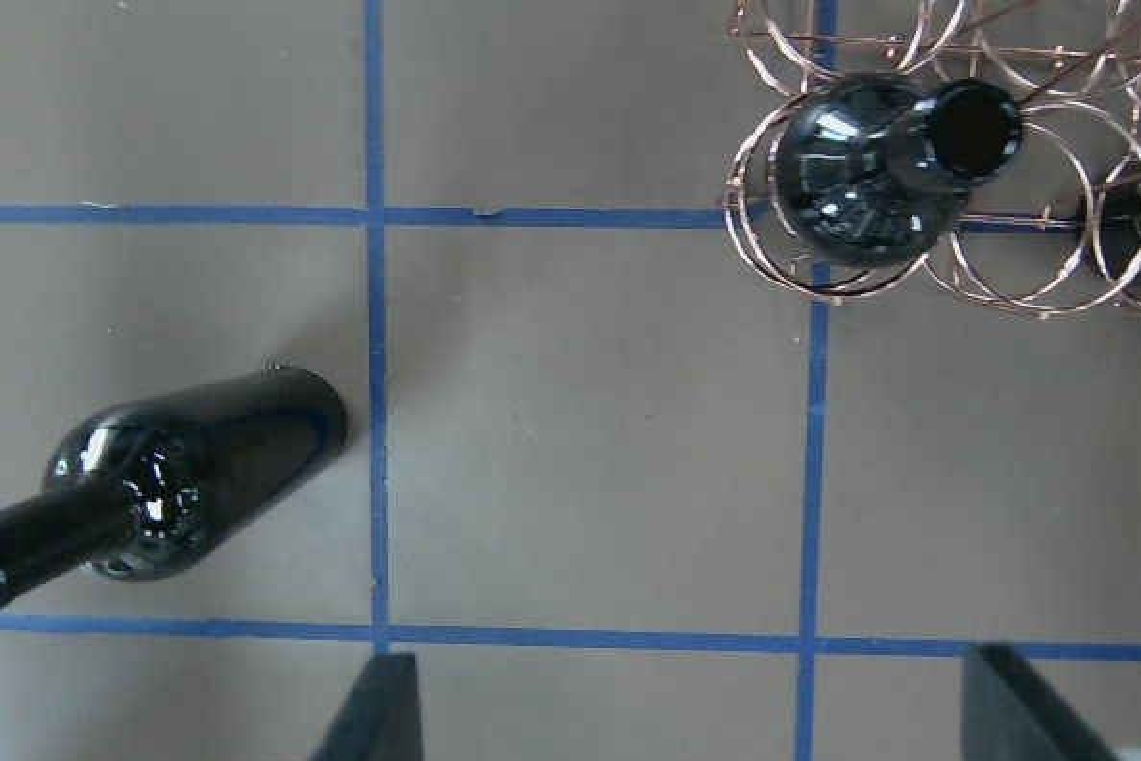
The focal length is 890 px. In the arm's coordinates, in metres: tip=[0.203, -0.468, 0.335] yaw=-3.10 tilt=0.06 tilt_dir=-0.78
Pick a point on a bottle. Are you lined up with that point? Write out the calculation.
Bottle: at (160, 477)
Spot straight below the gripper: (668, 415)
Offset right in the image ≈ -0.194 m
Offset up in the image ≈ 0.001 m
Image right, in the arm's axes = (cos(yaw), sin(yaw)) = (cos(-3.10), sin(-3.10)) = (-0.999, -0.042)
Image up, in the arm's axes = (-sin(yaw), cos(yaw)) = (0.042, -0.999)
Move = offset right · image right + offset up · image up = -0.194 · (-0.999, -0.042) + 0.001 · (0.042, -0.999) = (0.194, 0.007) m
Goal = tip + move = (0.203, -0.468) + (0.194, 0.007) = (0.397, -0.461) m
Distance to move = √(0.194² + 0.007²) = 0.194 m
Lined up (within 0.02 m)? 0.194 ≥ 0.02, so no
